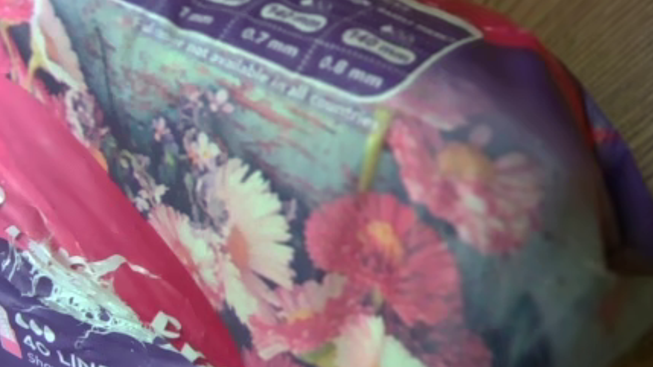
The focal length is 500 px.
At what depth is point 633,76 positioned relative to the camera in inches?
7.19

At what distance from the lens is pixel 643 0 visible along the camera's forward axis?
0.609 ft

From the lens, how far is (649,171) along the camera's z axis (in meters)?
0.172

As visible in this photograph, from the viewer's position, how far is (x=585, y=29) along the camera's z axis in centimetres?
20.0

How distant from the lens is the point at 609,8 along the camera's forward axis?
19.4cm

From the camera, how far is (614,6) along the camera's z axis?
19.3 cm
